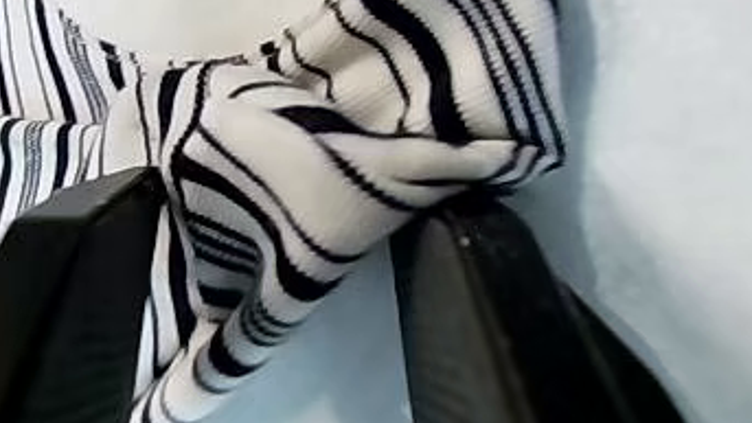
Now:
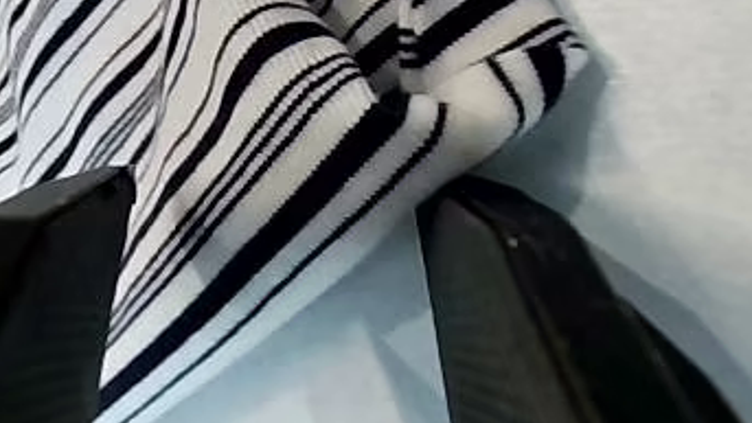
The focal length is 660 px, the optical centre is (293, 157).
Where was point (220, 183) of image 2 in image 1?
moved
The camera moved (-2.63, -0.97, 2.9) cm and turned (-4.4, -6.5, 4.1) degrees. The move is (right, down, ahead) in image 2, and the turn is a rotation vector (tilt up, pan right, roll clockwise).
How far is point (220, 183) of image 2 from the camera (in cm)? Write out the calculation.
Match in image 1: it moved, so can't triangulate
Depth by eye ≈ 10.3 cm
